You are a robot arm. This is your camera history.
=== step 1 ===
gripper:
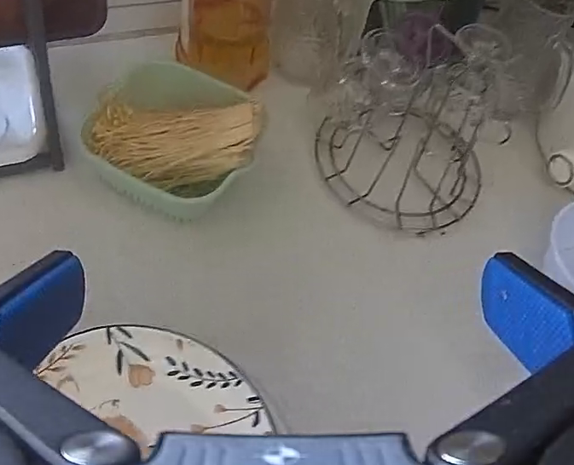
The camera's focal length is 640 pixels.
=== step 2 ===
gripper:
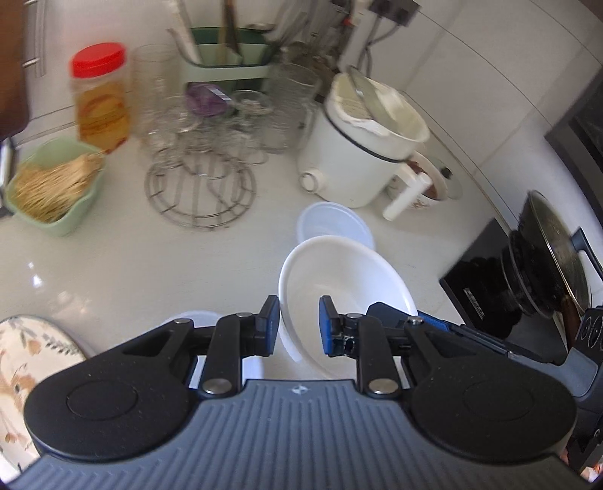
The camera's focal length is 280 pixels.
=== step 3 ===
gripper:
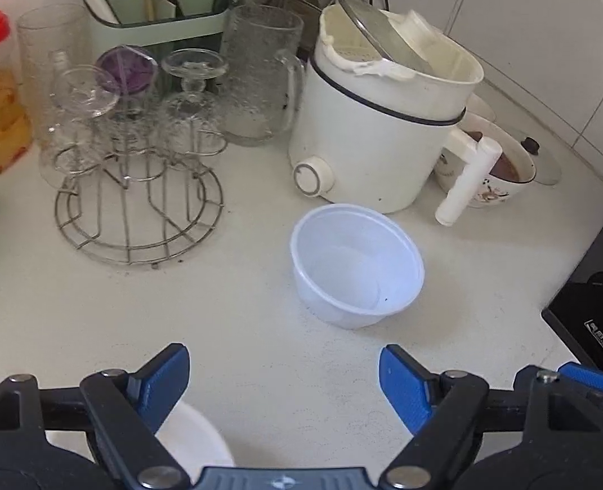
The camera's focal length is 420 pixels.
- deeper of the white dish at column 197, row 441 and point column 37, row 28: Point column 37, row 28.
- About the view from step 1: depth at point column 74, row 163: 0.549 m.
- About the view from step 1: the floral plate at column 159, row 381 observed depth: 0.426 m.
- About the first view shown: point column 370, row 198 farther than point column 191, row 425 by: 0.169 m.
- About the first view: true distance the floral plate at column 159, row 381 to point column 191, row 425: 0.038 m.
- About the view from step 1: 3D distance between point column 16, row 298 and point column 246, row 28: 0.499 m.
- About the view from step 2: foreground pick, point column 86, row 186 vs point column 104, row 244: Point column 86, row 186.
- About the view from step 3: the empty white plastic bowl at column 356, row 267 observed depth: 0.398 m.
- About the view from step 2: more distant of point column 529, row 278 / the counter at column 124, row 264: Point column 529, row 278.
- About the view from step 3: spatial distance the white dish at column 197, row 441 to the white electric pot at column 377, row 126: 0.290 m.
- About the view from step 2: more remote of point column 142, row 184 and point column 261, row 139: Point column 261, row 139.
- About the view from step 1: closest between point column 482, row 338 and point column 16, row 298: Point column 16, row 298.
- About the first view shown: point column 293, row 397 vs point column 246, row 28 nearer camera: Point column 293, row 397.
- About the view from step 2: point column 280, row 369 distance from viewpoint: 0.304 m.
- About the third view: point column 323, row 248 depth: 0.392 m.
